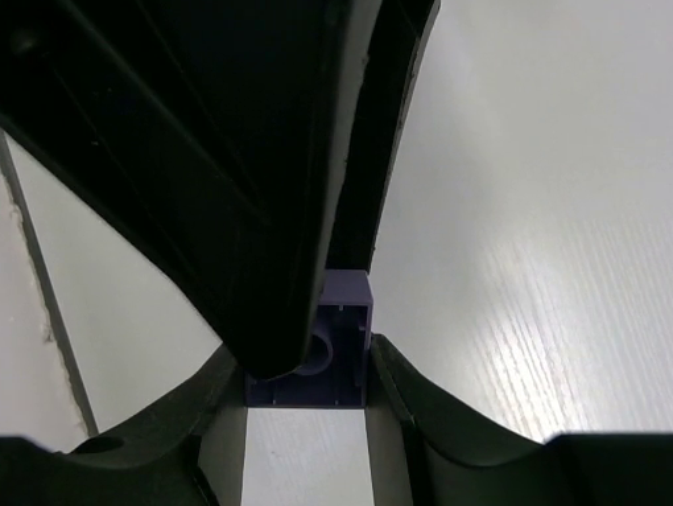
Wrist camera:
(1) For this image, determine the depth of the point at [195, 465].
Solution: About 7.0 centimeters from the camera.
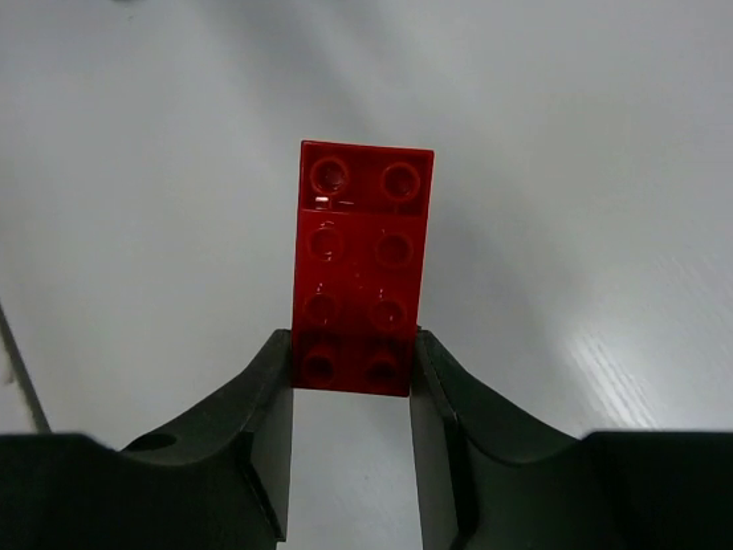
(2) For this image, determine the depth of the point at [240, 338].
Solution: About 33.3 centimeters from the camera.
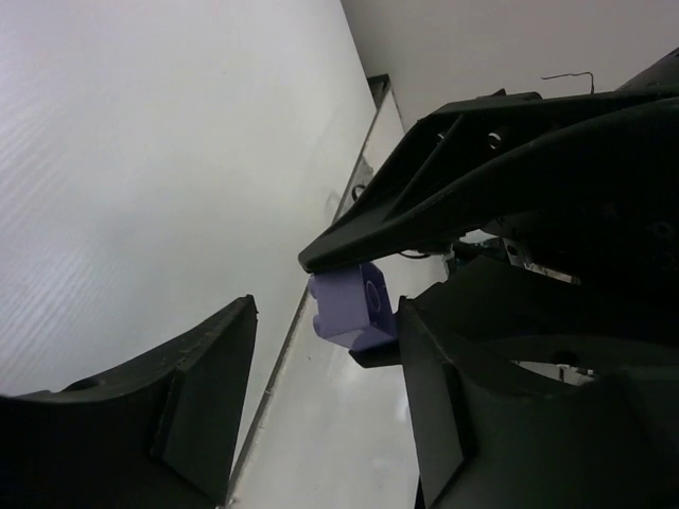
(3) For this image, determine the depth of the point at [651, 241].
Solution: About 12.1 centimeters from the camera.
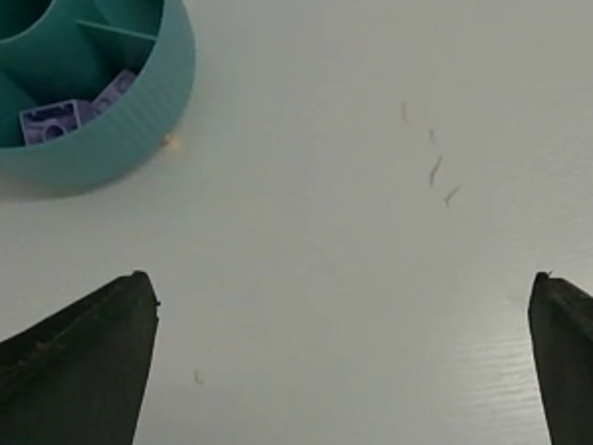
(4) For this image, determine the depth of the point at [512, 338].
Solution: About 42.4 centimeters from the camera.
